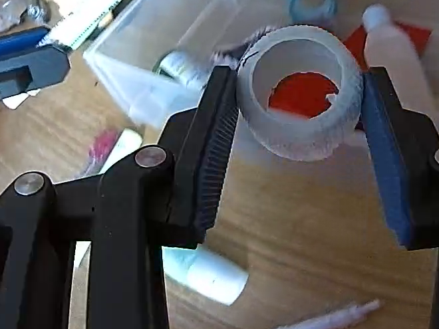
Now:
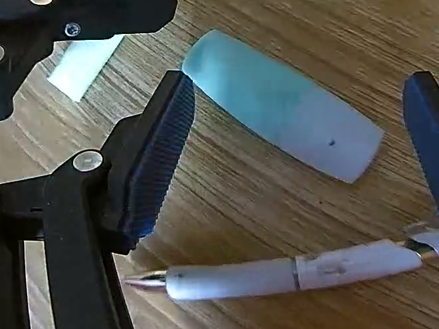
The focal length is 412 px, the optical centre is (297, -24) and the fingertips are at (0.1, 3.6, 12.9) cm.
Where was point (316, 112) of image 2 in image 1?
[202, 264]
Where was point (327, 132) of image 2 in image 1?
[210, 275]
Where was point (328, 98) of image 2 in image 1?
[212, 257]
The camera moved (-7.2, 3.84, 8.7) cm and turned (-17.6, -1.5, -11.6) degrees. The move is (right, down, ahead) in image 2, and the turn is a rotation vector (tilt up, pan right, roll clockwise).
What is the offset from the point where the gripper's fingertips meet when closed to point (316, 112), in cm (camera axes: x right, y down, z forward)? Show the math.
Same point in image 1: (202, 264)
Lens distortion: too large to triangulate
Estimated depth: about 12.1 cm
Right of the camera = (x - centre x) * depth / focal length = (316 - 297) * 12.1 / 412 = 0.6 cm
Down from the camera = (y - centre y) * depth / focal length = (112 - (-24)) * 12.1 / 412 = 4.0 cm
From the fingertips = (right, down, depth) - fingertips = (0.6, 4.0, 12.1) - (0.1, 3.6, 12.9) = (0.5, 0.4, -0.8) cm
If I closed now, would that point be between the fingertips? yes
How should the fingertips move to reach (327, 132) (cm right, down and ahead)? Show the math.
Same point in image 1: (210, 275)
Lens distortion: too large to triangulate
Estimated depth: about 11.7 cm
Right of the camera: about 0.9 cm
Down from the camera: about 4.7 cm
From the fingertips = (right, down, depth) - fingertips = (0.9, 4.7, 11.7) - (0.1, 3.6, 12.9) = (0.8, 1.1, -1.2) cm
If I closed now, would that point be between the fingertips? yes
